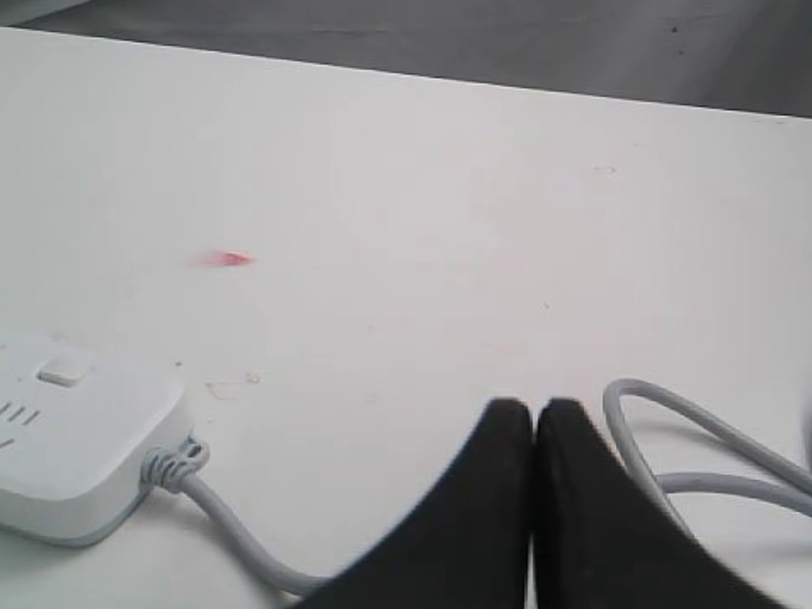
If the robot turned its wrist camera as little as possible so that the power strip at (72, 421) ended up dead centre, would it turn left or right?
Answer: left
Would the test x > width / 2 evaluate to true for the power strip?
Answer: no
